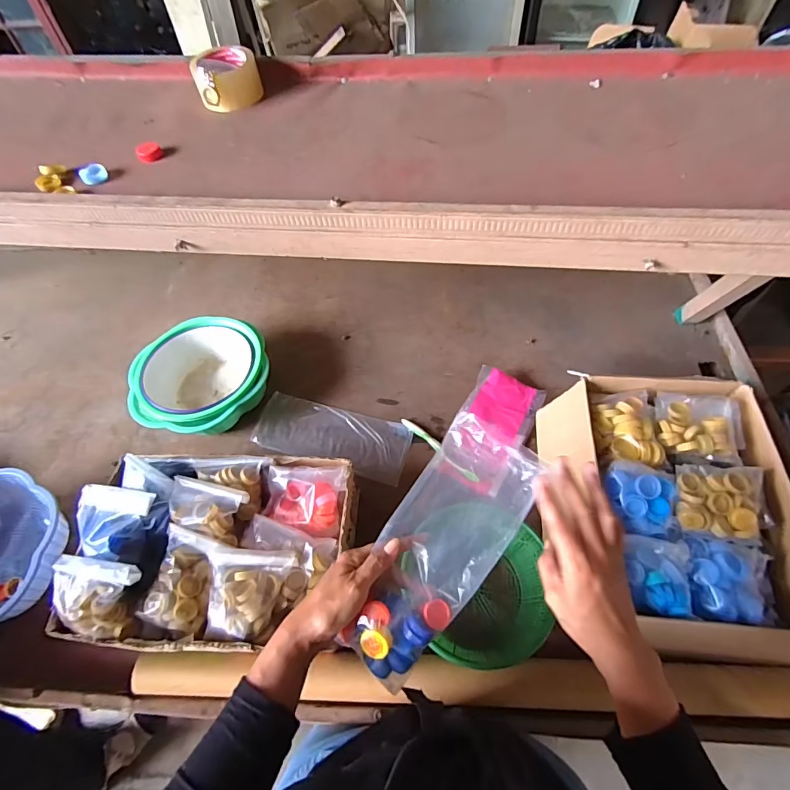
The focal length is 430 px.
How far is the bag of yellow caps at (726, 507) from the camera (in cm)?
58.9
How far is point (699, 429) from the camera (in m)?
0.637
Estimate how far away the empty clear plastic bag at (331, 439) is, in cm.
81.6
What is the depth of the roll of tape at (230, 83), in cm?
68.8
